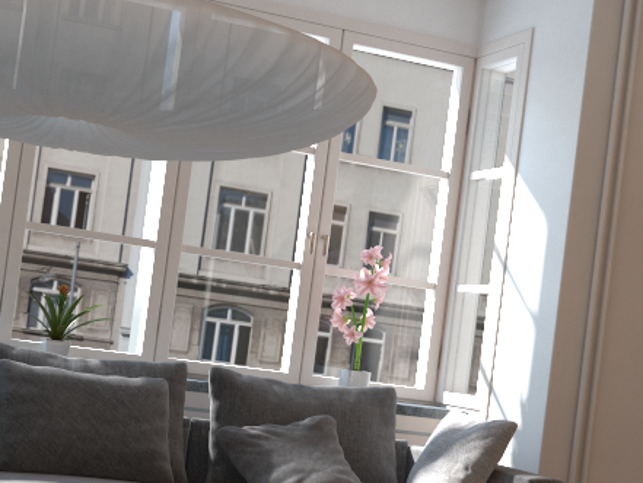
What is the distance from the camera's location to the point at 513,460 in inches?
212

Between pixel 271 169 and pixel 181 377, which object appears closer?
pixel 181 377

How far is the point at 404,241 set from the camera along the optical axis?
2187 inches

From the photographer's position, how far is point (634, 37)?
540cm

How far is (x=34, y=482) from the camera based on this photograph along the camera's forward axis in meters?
4.25

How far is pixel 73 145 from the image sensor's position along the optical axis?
3.37 metres

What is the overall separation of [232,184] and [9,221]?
5103cm

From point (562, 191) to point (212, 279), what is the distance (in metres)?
50.7

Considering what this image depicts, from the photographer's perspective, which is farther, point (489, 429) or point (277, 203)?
point (277, 203)

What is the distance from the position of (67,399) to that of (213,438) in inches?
25.2

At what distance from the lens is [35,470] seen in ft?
14.8

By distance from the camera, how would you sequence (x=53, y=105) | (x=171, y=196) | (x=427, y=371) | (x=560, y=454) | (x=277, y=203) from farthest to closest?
1. (x=277, y=203)
2. (x=427, y=371)
3. (x=171, y=196)
4. (x=560, y=454)
5. (x=53, y=105)

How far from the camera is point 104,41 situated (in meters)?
2.51

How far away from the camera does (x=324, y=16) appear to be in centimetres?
594

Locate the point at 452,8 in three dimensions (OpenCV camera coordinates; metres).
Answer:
(0.62, -1.10, 6.20)

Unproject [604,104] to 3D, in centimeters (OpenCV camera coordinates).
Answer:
(115, -56, 537)

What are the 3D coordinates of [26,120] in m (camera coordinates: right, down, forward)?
(-0.73, -0.30, 3.19)

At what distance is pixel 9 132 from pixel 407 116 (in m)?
53.4

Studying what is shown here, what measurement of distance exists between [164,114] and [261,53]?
29 centimetres

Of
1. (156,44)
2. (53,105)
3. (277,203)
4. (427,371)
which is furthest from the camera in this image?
(277,203)

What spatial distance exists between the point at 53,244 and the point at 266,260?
53.8m

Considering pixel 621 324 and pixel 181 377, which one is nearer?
pixel 181 377

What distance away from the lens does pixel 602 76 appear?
537 centimetres
